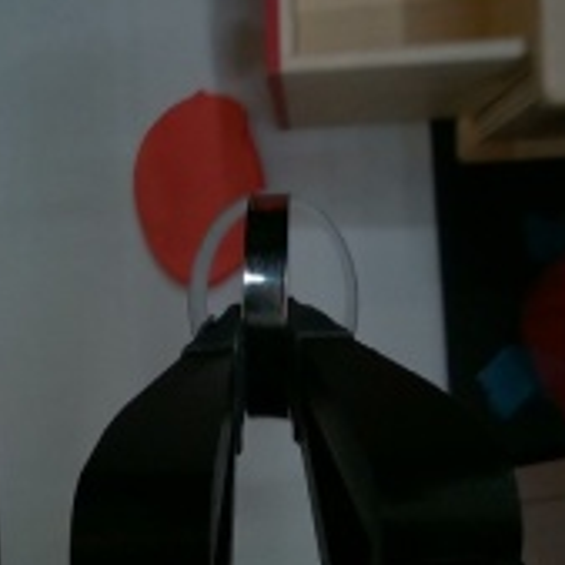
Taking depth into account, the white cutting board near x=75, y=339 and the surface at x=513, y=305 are 0.24 m apart.
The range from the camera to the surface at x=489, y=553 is 0.07 m.
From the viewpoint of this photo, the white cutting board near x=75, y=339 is 0.29 m away.
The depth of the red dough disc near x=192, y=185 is 0.29 m.
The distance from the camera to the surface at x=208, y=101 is 0.29 m.
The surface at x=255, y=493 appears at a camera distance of 0.29 m.
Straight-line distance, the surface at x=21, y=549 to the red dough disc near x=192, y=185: 0.19 m.
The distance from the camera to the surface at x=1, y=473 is 0.30 m.
